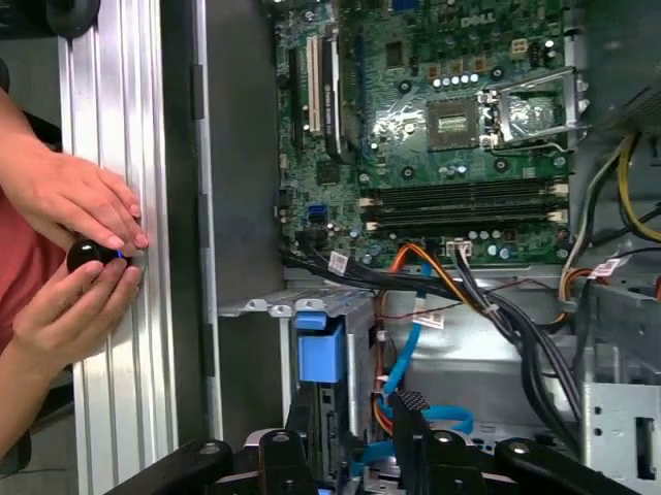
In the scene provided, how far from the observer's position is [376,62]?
36.1 centimetres

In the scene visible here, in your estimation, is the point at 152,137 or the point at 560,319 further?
the point at 152,137

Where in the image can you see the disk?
(318, 354)

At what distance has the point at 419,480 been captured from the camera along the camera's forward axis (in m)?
0.11

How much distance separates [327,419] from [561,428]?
131mm

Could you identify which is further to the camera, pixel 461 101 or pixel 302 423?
pixel 461 101

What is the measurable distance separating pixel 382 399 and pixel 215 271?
5.96 inches

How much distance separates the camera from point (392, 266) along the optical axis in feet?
1.04

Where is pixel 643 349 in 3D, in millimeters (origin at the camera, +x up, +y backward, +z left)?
(-49, -203, -158)

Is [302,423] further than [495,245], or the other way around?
[495,245]

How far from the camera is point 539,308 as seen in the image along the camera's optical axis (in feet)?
1.11

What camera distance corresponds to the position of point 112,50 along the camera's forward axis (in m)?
0.47

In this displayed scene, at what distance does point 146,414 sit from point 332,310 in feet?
1.13

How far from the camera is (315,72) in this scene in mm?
365

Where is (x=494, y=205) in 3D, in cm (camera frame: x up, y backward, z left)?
(3.7, -32.8, -13.4)

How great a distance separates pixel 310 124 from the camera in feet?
1.20

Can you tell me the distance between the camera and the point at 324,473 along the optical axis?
0.783 feet

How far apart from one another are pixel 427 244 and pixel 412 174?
64mm

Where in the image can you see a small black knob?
[91,255]

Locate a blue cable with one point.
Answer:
[405,356]
